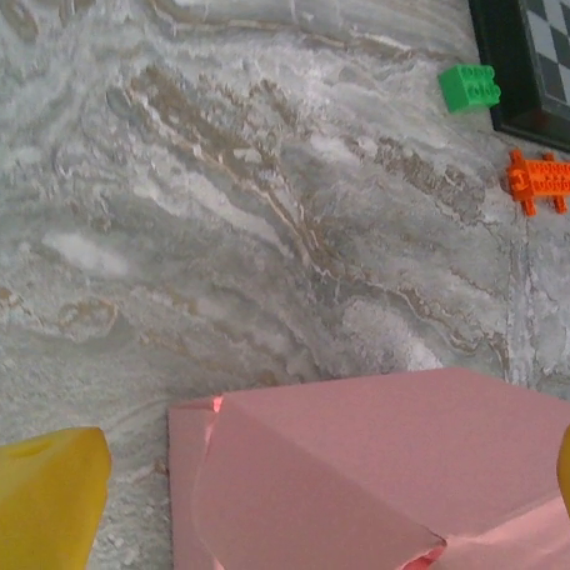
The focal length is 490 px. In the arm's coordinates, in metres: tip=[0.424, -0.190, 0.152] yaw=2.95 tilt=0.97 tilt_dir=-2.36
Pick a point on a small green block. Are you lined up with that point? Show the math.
Small green block: pixel (466, 85)
Going straight down, the gripper lands at: (120, 438)
Gap right in the picture ≈ 0.218 m
Gap up in the picture ≈ 0.253 m
Picture right, in the arm's axes = (cos(yaw), sin(yaw)) = (cos(2.95), sin(2.95)) = (-0.982, 0.190)
Picture up, in the arm's axes = (-sin(yaw), cos(yaw)) = (-0.190, -0.982)
Move = gap right * picture right + gap up * picture up = 0.218 * (-0.982, 0.190) + 0.253 * (-0.190, -0.982) = (-0.262, -0.207) m
Target = tip + move = (0.424, -0.190) + (-0.262, -0.207) = (0.162, -0.397) m
Length of the move = sqrt((-0.262)^2 + (-0.207)^2) = 0.334 m
Lined up (within 0.02 m)? 0.334 >= 0.02, so no
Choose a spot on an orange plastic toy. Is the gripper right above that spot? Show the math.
Orange plastic toy: pixel (545, 176)
Going straight down, the gripper lands at: (120, 438)
Gap right in the picture ≈ 0.327 m
Gap up in the picture ≈ 0.212 m
Picture right, in the arm's axes = (cos(yaw), sin(yaw)) = (cos(2.95), sin(2.95)) = (-0.982, 0.190)
Picture up, in the arm's axes = (-sin(yaw), cos(yaw)) = (-0.190, -0.982)
Move = gap right * picture right + gap up * picture up = 0.327 * (-0.982, 0.190) + 0.212 * (-0.190, -0.982) = (-0.361, -0.146) m
Target = tip + move = (0.424, -0.190) + (-0.361, -0.146) = (0.063, -0.336) m
Length of the move = sqrt((-0.361)^2 + (-0.146)^2) = 0.389 m
Lined up (within 0.02 m)? 0.389 >= 0.02, so no
